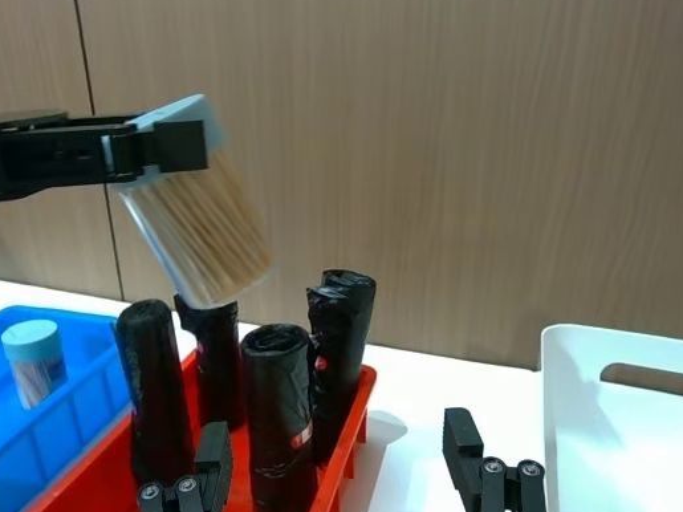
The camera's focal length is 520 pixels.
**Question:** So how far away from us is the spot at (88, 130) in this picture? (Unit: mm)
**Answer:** 164 mm

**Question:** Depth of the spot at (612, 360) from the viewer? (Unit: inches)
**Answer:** 18.0 in

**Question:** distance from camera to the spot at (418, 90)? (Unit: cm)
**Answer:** 54.0 cm

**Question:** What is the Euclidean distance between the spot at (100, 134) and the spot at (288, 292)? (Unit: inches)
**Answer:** 20.1 in

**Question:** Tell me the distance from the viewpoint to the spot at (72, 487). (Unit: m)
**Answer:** 0.334 m

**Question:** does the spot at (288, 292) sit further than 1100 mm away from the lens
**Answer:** No

